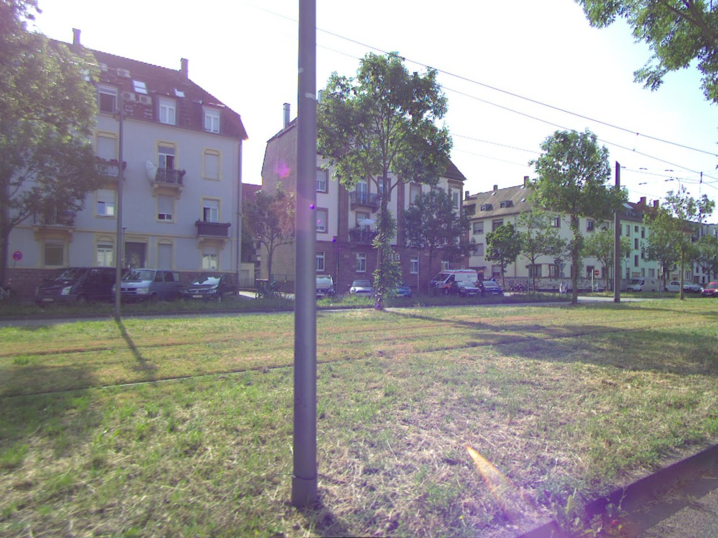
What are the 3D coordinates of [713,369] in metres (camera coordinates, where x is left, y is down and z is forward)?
(-5.05, 1.38, 6.30)

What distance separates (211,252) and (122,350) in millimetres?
28234

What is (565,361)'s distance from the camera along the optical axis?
6.69 metres

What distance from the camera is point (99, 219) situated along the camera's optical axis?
29813 mm

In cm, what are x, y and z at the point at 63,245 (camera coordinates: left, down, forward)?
(1929, -147, 2875)

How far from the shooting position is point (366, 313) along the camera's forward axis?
49.5ft

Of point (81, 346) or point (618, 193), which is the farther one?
point (618, 193)

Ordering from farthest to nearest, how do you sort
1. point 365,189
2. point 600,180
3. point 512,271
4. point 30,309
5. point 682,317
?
point 512,271, point 365,189, point 600,180, point 30,309, point 682,317

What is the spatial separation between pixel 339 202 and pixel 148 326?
30.0m

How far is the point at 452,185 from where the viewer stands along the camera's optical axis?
47.8 m

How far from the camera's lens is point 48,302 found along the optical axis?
737 inches

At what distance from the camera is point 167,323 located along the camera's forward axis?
11501mm

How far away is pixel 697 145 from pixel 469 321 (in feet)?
21.6

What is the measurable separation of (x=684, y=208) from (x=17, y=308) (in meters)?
38.3

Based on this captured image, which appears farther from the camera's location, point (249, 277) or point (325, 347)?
point (249, 277)

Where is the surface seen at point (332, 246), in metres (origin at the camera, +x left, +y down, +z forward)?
(2.36, -1.95, 39.73)

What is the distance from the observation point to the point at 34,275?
2782 centimetres

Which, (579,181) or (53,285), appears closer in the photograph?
(53,285)

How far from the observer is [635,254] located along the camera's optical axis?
226 feet

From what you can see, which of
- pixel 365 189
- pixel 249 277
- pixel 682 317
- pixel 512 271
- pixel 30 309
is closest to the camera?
pixel 682 317

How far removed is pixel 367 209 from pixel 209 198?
14.3 meters

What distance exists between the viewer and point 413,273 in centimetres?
4478

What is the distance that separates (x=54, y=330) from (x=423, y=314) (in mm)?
10394
